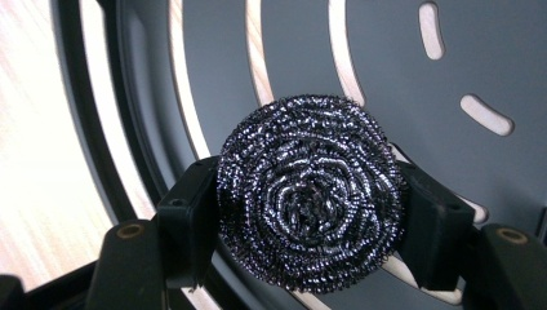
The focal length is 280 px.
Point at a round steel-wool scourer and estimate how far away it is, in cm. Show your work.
Position in the image: (310, 189)
Edge pixels: (311, 96), (311, 291)
Size in the image = 291 - 96 = 195 px
True size ~ 5.0 cm
Depth = focal length * true size / size in the image = 280 * 5.0 / 195 = 7.2 cm
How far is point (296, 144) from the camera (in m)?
0.070
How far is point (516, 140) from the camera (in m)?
0.126
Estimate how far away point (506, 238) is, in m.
0.062
